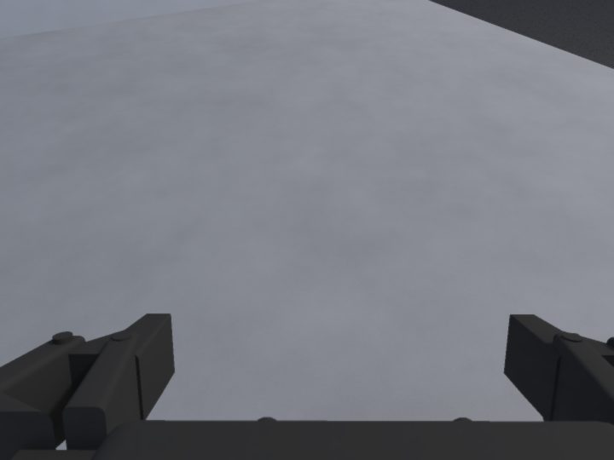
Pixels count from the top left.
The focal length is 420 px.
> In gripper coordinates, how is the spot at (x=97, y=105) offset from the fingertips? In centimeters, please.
19.1 cm to the left, 9.3 cm up, 25.7 cm forward.
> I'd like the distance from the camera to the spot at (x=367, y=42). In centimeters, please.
47.1 cm.
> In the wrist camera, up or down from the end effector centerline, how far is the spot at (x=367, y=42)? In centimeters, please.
17.1 cm up.
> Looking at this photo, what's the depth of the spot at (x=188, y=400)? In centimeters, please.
17.0 cm.
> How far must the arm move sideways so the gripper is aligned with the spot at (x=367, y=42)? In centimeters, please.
5.7 cm to the right.
